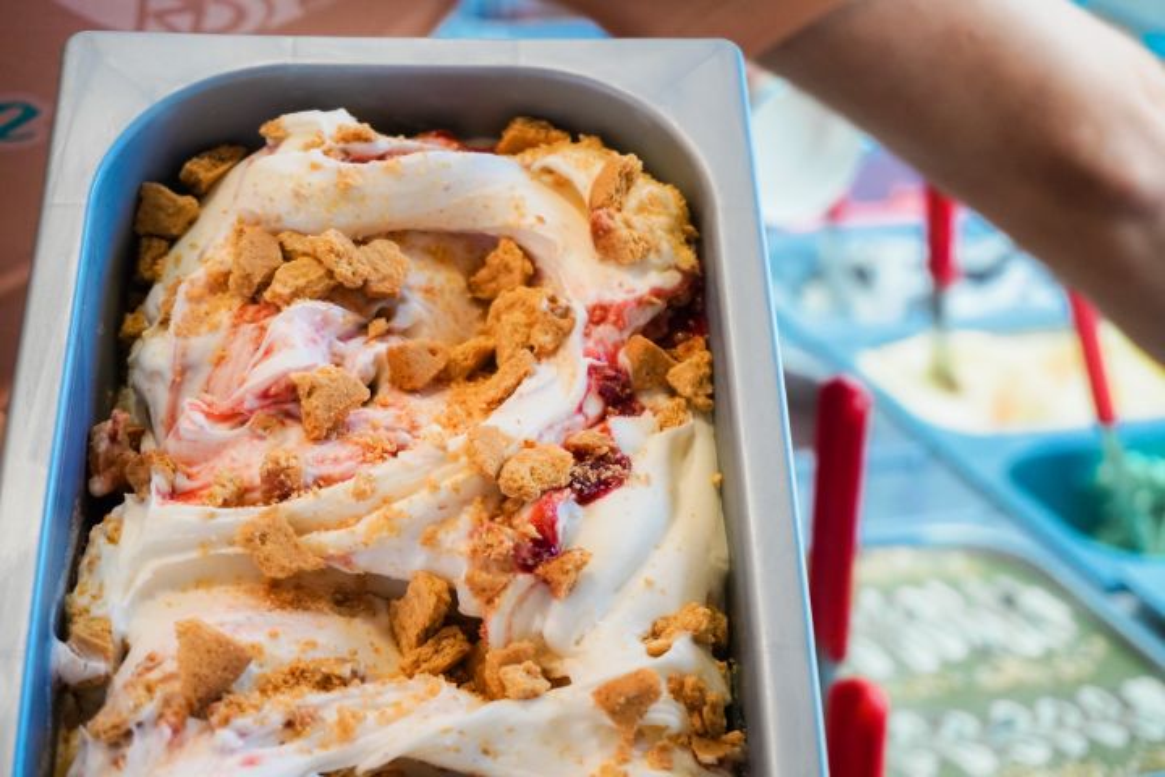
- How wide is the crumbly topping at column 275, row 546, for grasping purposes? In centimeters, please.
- about 1.4 centimetres
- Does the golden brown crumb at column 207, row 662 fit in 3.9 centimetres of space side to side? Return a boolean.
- true
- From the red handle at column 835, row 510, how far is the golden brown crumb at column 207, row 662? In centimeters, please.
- about 32.6 centimetres
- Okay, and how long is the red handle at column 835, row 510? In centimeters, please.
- about 10.8 centimetres
